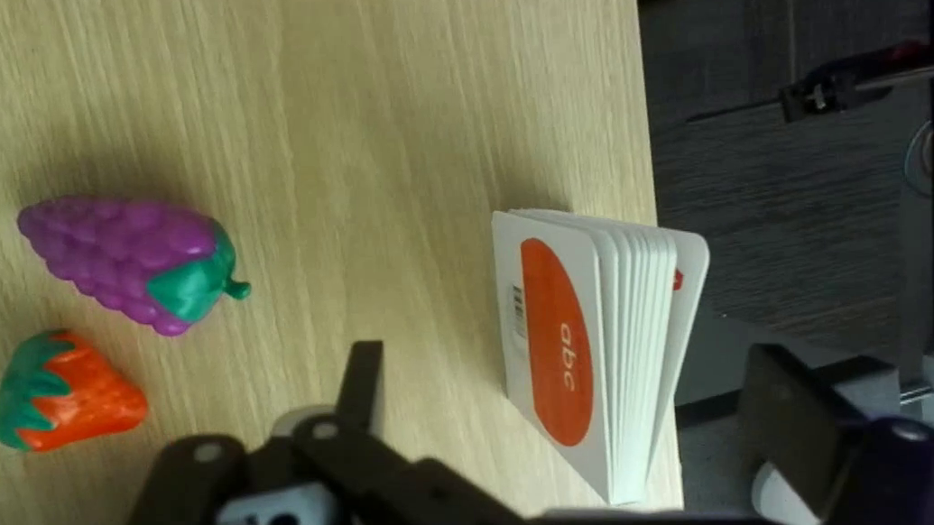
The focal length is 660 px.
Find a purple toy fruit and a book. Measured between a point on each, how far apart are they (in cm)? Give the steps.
Purple toy fruit: at (142, 253), depth ≈ 22.2 cm
Book: at (599, 277), depth ≈ 20.6 cm
Gap in the image plane ≈ 15.0 cm
Depth gap = 22.2 - 20.6 = 1.6 cm
Straight-line distance = sqrt(gap in the image plane^2 + depth gap^2) = sqrt(15.0^2 + 1.6^2) = 15.1 cm
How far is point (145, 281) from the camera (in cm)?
22.3
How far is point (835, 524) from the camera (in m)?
0.085
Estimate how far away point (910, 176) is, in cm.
135.0
